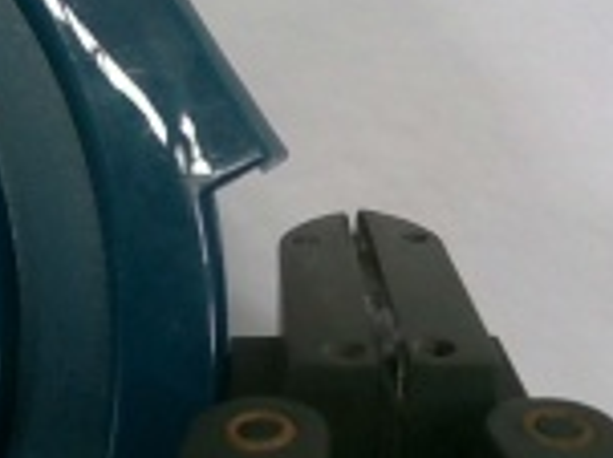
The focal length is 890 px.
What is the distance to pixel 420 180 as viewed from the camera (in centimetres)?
15.9

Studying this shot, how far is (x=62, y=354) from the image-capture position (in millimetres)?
91

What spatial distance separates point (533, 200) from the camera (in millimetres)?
161

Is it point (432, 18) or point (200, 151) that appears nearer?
point (200, 151)

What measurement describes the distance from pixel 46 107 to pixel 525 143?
97mm

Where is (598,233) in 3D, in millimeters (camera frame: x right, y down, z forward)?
(53, 1, 161)

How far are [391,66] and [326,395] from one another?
9.3cm

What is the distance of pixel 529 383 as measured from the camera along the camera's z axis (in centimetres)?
15.7

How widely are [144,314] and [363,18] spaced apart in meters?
0.090

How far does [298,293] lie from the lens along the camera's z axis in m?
0.095

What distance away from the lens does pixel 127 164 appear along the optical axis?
0.296ft

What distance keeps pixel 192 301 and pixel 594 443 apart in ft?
0.133

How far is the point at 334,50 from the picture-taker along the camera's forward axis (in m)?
0.161

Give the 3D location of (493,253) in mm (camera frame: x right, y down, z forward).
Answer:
(33, 4, 159)

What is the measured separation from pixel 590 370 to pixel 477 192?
0.123 feet

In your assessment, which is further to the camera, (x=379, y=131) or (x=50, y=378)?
(x=379, y=131)

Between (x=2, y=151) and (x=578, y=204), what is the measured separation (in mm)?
107

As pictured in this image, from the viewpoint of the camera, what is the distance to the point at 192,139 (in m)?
0.090

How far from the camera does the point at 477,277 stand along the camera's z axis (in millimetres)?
158

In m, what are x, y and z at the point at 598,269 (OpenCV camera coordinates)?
(0.052, 0.007, 0.160)
